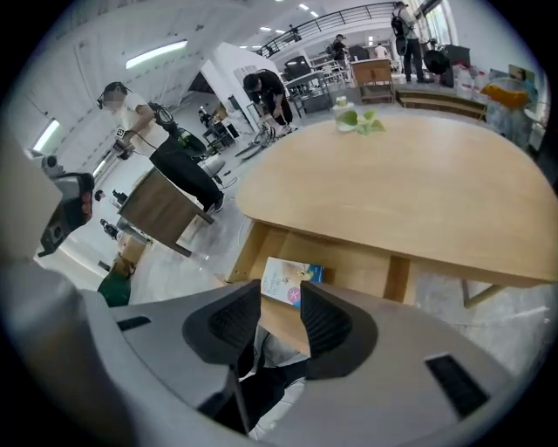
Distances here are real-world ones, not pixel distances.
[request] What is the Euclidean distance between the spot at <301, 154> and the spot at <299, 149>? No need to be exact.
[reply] 4 centimeters
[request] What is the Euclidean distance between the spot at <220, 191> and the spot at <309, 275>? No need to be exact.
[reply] 152 centimeters
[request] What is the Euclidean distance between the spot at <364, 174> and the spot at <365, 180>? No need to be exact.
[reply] 2 centimeters
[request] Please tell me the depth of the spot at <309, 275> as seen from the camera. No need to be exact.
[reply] 26 centimeters
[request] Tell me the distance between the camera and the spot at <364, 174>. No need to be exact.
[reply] 22 centimeters
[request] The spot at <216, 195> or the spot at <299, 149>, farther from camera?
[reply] the spot at <216, 195>
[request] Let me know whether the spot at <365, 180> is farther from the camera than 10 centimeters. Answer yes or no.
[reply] yes
